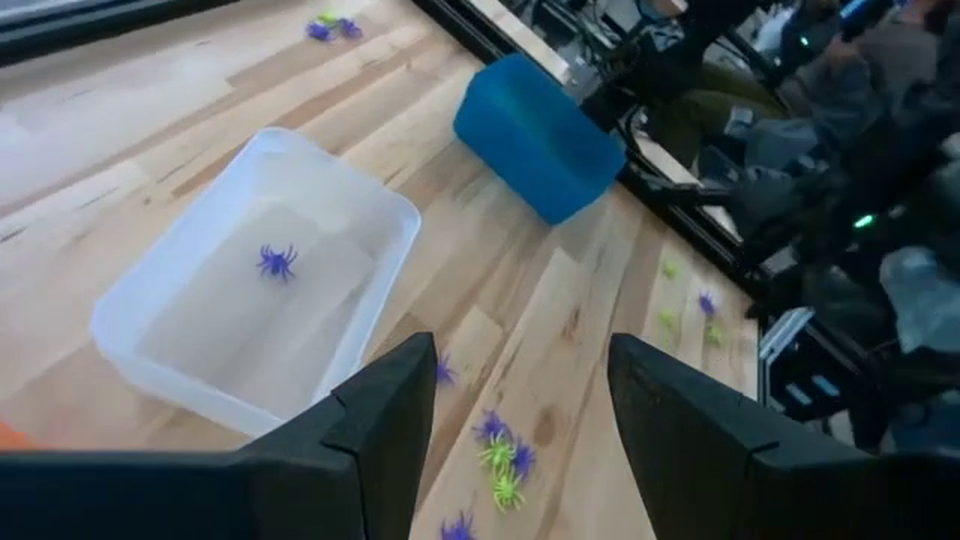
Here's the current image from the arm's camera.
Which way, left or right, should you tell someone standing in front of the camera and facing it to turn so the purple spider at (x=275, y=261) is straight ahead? Right.
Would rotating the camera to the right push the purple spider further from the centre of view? Yes.
